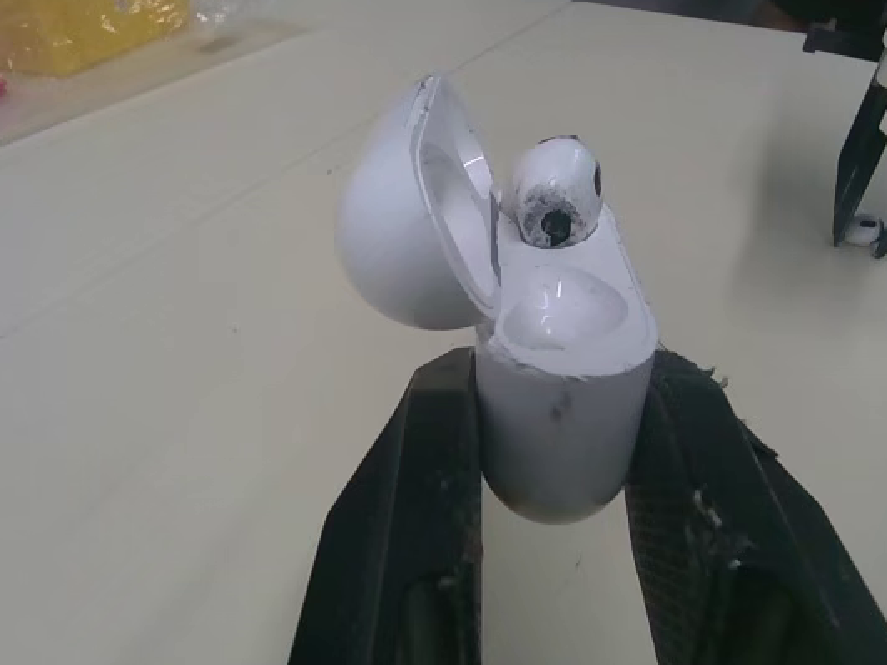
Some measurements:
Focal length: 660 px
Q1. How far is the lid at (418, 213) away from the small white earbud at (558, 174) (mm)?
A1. Roughly 20 mm

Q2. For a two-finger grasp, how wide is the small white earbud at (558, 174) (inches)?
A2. Roughly 0.4 in

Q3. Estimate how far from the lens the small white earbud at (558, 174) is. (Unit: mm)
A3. Roughly 80 mm

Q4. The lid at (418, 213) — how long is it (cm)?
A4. Roughly 2.9 cm

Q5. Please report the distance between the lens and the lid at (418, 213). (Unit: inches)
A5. Roughly 2.7 in

